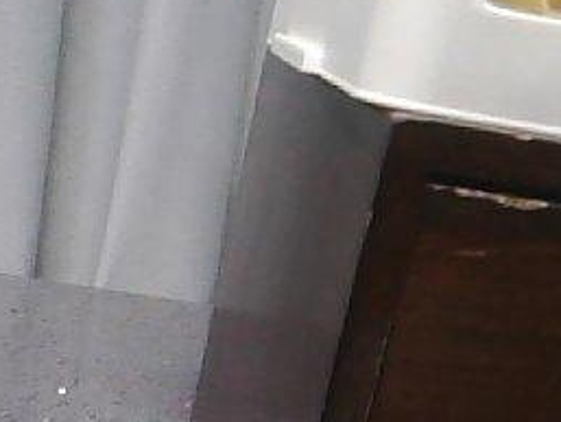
What is the true 3D distance from the spot at pixel (x=361, y=241) to the spot at pixel (x=62, y=377)? No need to be exact. Approx. 391 millimetres.
Please determine how far apart the spot at pixel (x=378, y=215) and the spot at pixel (x=507, y=73) are. No need to be exact. Approx. 49 millimetres.
Quick sanity check: the spot at pixel (x=62, y=377) more than 1000 millimetres out from the camera? Reply YES or NO. NO.
what depth is the spot at pixel (x=361, y=241) at
No need to be exact. Approx. 273 millimetres.
how far away is the spot at pixel (x=457, y=202) from the camera in this shot
No need to be exact. Approx. 274 millimetres.
Distance of the spot at pixel (x=507, y=73) from camera < 700 millimetres? Reply YES or NO. YES.
If I'm looking through this camera, how far away is the spot at pixel (x=378, y=215)? No need to be exact. Approx. 271 millimetres.
The spot at pixel (x=426, y=1): less than 100 millimetres from camera? Reply YES or NO. NO.
